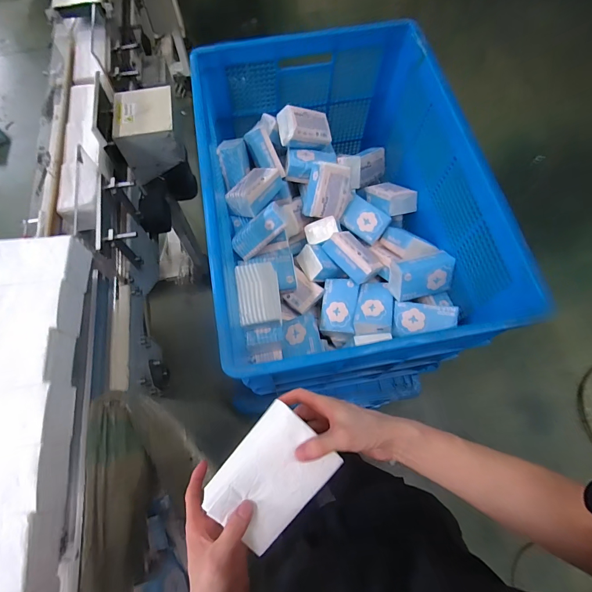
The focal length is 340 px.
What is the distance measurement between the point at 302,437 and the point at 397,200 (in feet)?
2.487

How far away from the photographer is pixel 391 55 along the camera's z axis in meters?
0.956

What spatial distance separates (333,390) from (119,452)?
2.048 ft

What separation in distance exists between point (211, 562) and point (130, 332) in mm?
558

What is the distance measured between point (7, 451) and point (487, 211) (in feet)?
2.972

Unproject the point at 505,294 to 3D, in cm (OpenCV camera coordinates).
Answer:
(41.7, -0.2, 70.4)

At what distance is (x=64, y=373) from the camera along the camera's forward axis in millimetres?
543

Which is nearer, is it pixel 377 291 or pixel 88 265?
pixel 88 265

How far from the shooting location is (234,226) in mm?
916

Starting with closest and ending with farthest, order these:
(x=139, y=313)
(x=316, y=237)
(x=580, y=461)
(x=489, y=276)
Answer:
(x=489, y=276), (x=139, y=313), (x=316, y=237), (x=580, y=461)

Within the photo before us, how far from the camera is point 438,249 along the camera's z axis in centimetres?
89.5

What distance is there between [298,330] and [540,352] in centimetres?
123.6

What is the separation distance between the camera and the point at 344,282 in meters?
0.912

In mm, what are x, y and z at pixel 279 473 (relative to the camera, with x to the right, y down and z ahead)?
(-19, 198, 379)

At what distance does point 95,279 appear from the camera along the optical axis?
69.5 cm

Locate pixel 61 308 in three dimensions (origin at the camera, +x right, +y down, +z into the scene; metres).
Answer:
(-0.394, 0.022, 0.560)

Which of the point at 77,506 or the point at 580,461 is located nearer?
the point at 77,506

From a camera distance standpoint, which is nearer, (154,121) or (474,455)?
(474,455)

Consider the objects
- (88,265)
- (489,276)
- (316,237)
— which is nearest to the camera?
(88,265)

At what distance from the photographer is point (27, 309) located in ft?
1.792

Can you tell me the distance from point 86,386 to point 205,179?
1.487 feet

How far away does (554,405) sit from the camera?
4.741ft

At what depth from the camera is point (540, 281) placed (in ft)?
1.981
